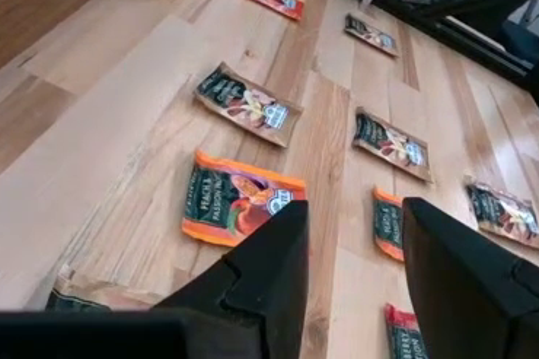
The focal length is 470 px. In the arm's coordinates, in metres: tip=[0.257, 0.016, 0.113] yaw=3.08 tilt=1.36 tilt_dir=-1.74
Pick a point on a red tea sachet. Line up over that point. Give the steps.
Red tea sachet: pixel (241, 193)
Where the gripper would land: below the image
Error right in the image ≈ -0.001 m
Error up in the image ≈ 0.134 m
Image right, in the arm's axes = (cos(yaw), sin(yaw)) = (cos(3.08), sin(3.08)) = (-0.998, 0.062)
Image up, in the arm's axes = (-sin(yaw), cos(yaw)) = (-0.062, -0.998)
Move = error right * image right + error up * image up = -0.001 * (-0.998, 0.062) + 0.134 * (-0.062, -0.998) = (-0.007, -0.134) m
New position = tip + move = (0.257, 0.016) + (-0.007, -0.134) = (0.250, -0.118) m
Distance to move = sqrt((-0.007)^2 + (-0.134)^2) = 0.134 m
Already lined up (within 0.02 m)? 0.134 >= 0.02, so no
